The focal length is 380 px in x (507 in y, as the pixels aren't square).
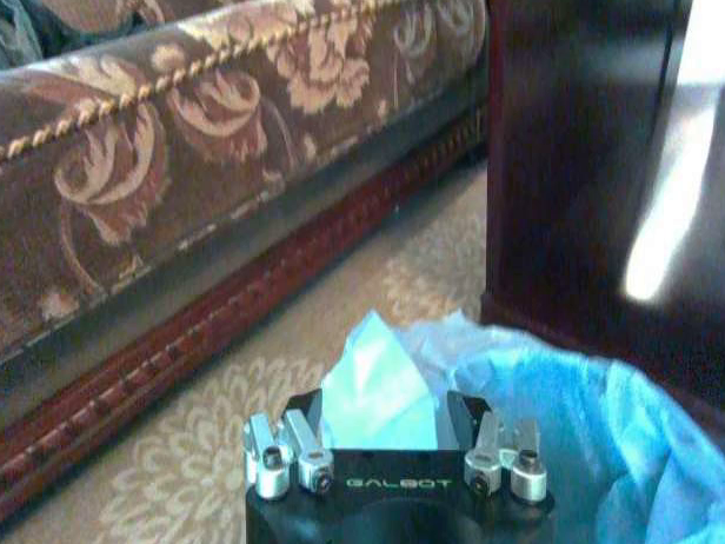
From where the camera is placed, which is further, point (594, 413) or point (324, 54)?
point (324, 54)

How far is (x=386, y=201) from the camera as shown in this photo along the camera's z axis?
0.97 meters

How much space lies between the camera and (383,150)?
3.087 feet

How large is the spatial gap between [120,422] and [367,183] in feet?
2.01

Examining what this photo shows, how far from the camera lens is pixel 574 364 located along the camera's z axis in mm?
312

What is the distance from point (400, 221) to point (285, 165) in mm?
525

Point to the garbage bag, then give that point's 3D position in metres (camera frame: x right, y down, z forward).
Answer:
[380,387], at (0.011, 0.053, 0.232)

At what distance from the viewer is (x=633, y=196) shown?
1.586 ft

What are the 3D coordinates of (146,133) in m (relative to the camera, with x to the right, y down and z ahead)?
(-0.287, -0.138, 0.514)

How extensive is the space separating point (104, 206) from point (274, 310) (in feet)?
1.50

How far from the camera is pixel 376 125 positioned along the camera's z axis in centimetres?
76.7

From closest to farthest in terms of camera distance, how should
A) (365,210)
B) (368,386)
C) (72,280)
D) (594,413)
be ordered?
(368,386), (594,413), (72,280), (365,210)

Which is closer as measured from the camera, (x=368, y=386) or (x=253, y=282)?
(x=368, y=386)

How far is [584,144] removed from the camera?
19.86 inches

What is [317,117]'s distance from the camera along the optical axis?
0.67m

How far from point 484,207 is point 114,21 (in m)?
1.08

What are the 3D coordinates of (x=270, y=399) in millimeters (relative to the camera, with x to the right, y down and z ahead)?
(-174, 181, 724)

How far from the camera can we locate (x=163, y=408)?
2.455 ft
